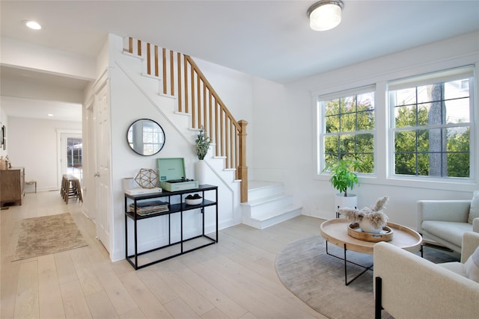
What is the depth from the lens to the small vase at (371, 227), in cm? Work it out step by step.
Edges: (359, 222), (380, 233)
Physical size across the view: about 21.3 cm
Size in the image = sqrt((380 - 359)^2 + (233 - 222)^2) = 24 px
Focal length: about 230 px
Distance = focal length * physical size / size in the image = 230 * 21.3 / 24 = 204.1 cm
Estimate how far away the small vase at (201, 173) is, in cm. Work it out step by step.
Edges: (202, 160), (202, 184)
Physical size across the view: about 34.8 cm
Size in the image = 184 - 160 = 24 px
Distance = focal length * physical size / size in the image = 230 * 34.8 / 24 = 333.5 cm
